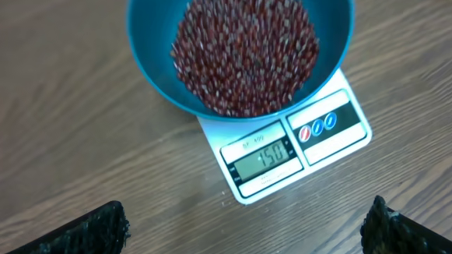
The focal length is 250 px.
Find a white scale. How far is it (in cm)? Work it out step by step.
Location: (270, 150)
Edges: (219, 163), (355, 99)
Size in the image = sqrt((355 - 219)^2 + (163 - 99)^2) = 150 px
Real size: about 15.3 cm
Distance from the camera = focal length * real size / size in the image = 250 * 15.3 / 150 = 25.5 cm
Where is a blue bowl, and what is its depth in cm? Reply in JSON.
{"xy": [158, 1], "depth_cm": 21.4}
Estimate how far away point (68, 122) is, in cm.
28.0
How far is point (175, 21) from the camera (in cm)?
23.7
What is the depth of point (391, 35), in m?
0.287
